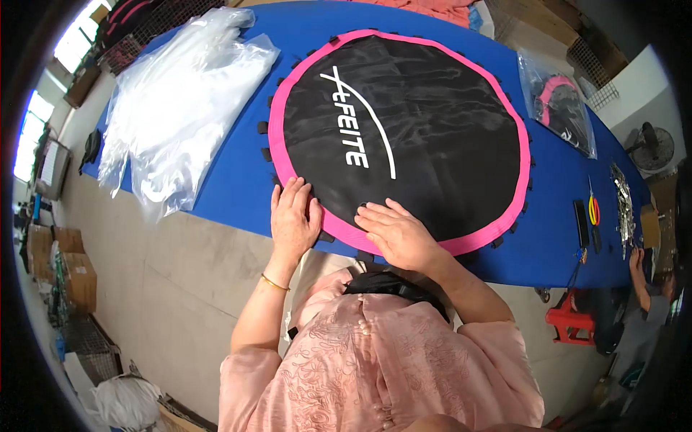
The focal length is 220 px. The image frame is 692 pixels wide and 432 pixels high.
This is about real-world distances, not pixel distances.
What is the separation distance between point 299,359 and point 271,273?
206mm

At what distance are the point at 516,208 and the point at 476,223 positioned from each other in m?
0.14

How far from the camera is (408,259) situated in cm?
36.5

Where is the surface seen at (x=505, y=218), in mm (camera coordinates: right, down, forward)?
(370, 9, 452)

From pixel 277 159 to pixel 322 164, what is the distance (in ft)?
0.34

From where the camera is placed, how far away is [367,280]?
0.48 m

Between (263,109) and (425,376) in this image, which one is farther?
(263,109)

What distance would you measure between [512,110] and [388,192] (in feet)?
1.68

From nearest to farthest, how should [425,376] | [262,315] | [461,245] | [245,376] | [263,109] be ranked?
[425,376] → [245,376] → [262,315] → [461,245] → [263,109]

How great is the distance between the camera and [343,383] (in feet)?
0.61

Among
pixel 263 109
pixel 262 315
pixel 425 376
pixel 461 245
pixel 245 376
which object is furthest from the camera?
pixel 263 109

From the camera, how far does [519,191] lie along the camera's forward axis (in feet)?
1.54

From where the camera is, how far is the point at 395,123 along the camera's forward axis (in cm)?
48.7

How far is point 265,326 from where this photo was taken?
0.35m

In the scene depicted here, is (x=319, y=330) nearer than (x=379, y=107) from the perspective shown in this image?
Yes

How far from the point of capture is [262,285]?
38.0cm

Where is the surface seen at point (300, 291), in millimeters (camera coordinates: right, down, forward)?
(-143, 208, 558)

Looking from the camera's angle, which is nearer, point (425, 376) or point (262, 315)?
point (425, 376)

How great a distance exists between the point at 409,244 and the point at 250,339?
34.2 centimetres

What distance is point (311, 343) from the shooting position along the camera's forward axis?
0.754 feet

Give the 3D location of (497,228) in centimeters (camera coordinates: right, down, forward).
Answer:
(33.6, 3.3, 44.1)

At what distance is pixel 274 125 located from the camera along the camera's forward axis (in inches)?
18.87

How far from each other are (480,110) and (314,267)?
0.62 m
